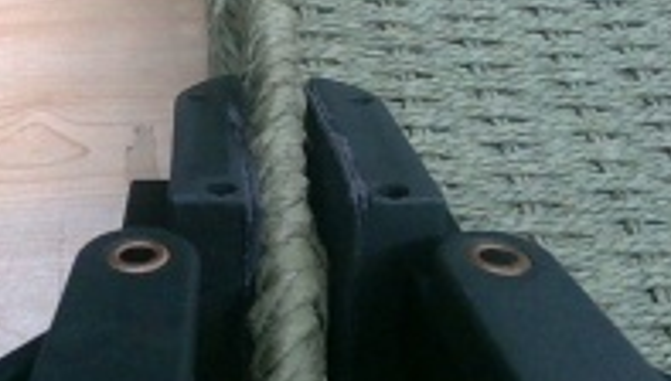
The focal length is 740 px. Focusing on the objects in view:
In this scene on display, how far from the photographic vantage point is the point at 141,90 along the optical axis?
221 mm

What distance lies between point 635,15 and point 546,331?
217 mm

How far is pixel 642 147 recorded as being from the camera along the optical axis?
0.230m

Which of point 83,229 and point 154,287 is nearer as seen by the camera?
point 154,287

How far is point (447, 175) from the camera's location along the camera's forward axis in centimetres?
21.0

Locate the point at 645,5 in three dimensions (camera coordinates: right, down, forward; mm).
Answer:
(101, -62, 261)

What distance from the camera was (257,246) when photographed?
85 mm

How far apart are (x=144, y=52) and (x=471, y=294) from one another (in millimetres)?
180

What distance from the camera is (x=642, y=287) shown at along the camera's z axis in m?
0.205

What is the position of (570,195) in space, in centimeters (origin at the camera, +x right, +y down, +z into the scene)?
(6.2, 0.1, 21.5)

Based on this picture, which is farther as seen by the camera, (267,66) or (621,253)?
(621,253)

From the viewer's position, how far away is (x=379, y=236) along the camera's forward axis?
0.264 ft

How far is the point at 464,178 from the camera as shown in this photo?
0.693 ft

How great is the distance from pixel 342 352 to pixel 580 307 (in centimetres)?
2.4

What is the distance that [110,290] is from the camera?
0.067 m

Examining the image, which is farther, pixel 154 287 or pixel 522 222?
pixel 522 222

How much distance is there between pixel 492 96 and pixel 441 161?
3.0cm

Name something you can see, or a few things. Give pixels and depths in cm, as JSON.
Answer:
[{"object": "green woven basket", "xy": [573, 52], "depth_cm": 24.4}]
